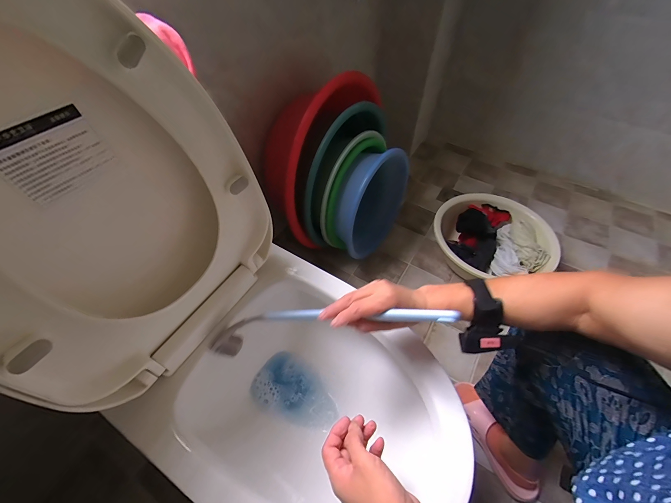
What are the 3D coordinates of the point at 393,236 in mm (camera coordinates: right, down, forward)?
(225, -60, 1143)

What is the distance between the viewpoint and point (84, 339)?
327 mm

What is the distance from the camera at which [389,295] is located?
0.373 metres

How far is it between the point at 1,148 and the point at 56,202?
0.192ft

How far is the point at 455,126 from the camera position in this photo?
4.620 ft

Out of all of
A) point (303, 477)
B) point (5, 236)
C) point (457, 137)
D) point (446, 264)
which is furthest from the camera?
point (457, 137)

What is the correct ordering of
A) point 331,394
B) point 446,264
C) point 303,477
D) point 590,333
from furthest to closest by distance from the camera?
point 446,264 → point 331,394 → point 303,477 → point 590,333

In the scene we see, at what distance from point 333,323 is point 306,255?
684 millimetres

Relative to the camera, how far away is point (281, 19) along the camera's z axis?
687 millimetres

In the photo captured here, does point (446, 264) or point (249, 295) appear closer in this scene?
point (249, 295)

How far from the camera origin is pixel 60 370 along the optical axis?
1.044 ft

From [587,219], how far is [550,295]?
3.723ft

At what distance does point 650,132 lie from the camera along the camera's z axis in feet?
3.539

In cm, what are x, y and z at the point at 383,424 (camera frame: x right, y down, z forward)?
(8.5, 30.4, 51.7)

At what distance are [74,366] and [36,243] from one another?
0.144 m

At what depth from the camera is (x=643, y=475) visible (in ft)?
0.825

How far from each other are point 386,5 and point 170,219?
1102mm

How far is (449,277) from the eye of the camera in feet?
3.395

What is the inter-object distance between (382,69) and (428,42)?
22.7 centimetres

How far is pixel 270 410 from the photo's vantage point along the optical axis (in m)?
0.560

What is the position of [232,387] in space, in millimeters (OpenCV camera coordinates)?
(-230, 304, 660)

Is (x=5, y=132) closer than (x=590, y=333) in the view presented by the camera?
Yes

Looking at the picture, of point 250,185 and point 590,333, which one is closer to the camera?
point 590,333
